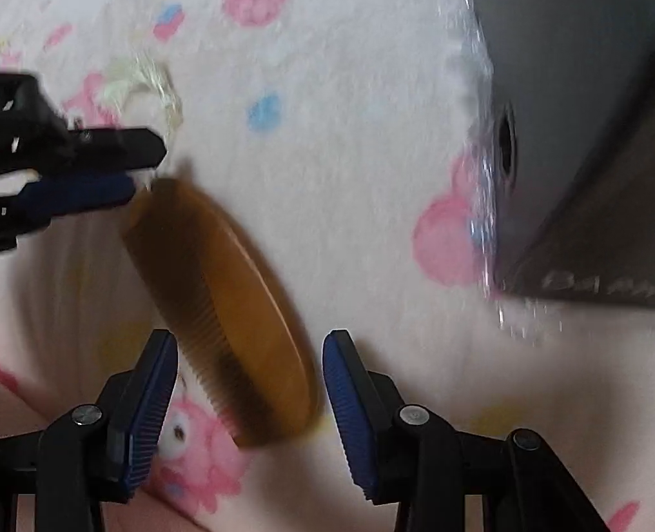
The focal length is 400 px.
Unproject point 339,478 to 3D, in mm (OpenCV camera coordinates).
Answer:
(7, 77, 131)

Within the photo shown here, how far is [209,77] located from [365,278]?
0.411 ft

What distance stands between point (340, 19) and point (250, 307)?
137 millimetres

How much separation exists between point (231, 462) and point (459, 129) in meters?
0.156

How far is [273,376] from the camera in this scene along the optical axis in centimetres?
14.0

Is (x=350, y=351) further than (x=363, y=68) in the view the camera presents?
No

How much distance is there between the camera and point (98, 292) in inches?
6.61

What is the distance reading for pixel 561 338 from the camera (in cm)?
12.0

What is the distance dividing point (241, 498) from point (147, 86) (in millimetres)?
209

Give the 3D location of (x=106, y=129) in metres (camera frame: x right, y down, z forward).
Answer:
(-0.080, -0.050, 0.124)

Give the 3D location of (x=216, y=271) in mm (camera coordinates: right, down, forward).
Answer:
(-43, 2, 150)

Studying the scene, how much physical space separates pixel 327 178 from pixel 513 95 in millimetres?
76

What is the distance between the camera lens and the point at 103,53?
0.670 feet

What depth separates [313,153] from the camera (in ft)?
0.500

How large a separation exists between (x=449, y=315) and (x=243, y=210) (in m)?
0.088

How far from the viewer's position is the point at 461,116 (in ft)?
0.464

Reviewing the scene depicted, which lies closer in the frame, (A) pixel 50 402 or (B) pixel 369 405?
(B) pixel 369 405

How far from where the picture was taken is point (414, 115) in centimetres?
14.6

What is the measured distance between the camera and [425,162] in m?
0.141

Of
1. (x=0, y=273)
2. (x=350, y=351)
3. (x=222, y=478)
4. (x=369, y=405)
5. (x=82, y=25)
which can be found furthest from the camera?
(x=82, y=25)

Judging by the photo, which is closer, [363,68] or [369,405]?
[369,405]

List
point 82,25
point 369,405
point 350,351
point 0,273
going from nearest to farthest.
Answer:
point 369,405 < point 350,351 < point 0,273 < point 82,25

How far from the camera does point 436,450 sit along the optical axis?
0.073 meters
